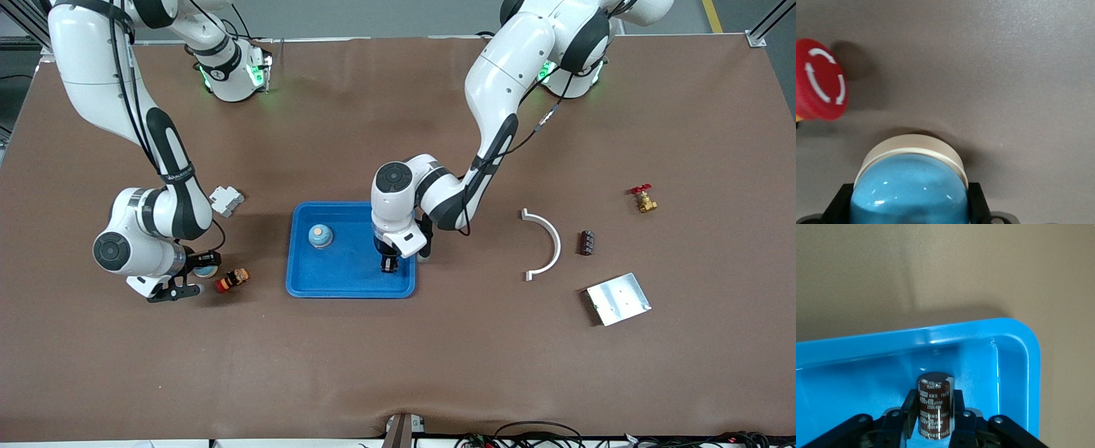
In this picture, how far from the camera is the blue bell seen at column 908, row 201 (centimetres)?

12.0

The table seen at column 1022, row 26 or the spot at pixel column 800, row 192, which one's closer?

table seen at column 1022, row 26

distance from camera to the spot at pixel column 968, row 5 (centimetres)?

13.1

Depth to the spot at pixel column 847, row 135, please. I need it in centimetres.

15.5

depth of the spot at pixel column 920, row 125
I need it in centimetres.

15.4

Quick one: depth of the spot at pixel column 979, row 213 (centimetres)?

12.7

What's the distance from my viewpoint to the spot at pixel column 1002, row 192 (centimetres)?

17.1

